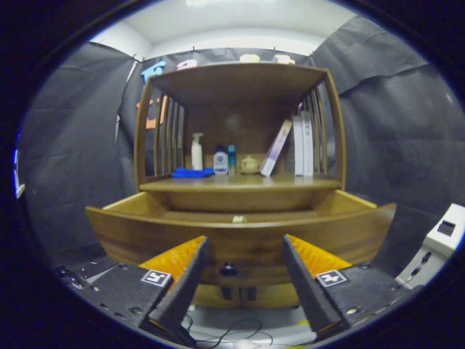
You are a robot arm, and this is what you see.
Compare the depth of pixel (233, 200) and the blue cloth at (191, 172); which is closer to the camera? Reply in plain English.
Answer: Of pixel (233, 200) and the blue cloth at (191, 172), the lower depth value goes to pixel (233, 200).
If I'm looking through this camera, how far away is the cabinet at (238, 145)? I need it in millimetres. Reply in plain English.
Answer: The range from the camera to the cabinet at (238, 145) is 692 mm.
am i right that the pump bottle at (197, 152) is further from camera than the drawer at (239, 232)
Answer: yep
More than 920 mm between the camera and the little jar at (249, 164)?
Answer: nope
Tell me which of pixel (359, 108) and pixel (125, 209) sits nearer to the lens. Reply in plain English.
Answer: Of pixel (359, 108) and pixel (125, 209), nearest the camera position is pixel (125, 209).
Work out how far pixel (341, 184) is from the camera's viewpoint. I need it in millimetres. Reply in plain English.
Answer: From the lens, pixel (341, 184) is about 319 mm away.
Can you tell how much farther the camera is from pixel (356, 144) than from pixel (254, 63)? I need it in millimetres. Reply in plain English.
Answer: The difference in camera distance, pixel (356, 144) minus pixel (254, 63), is 396 mm.
So how far away from us is pixel (280, 135) in this picture? I need it in millimetres. Reply in plain English.
Answer: Relative to the camera, pixel (280, 135) sits at a depth of 516 mm.
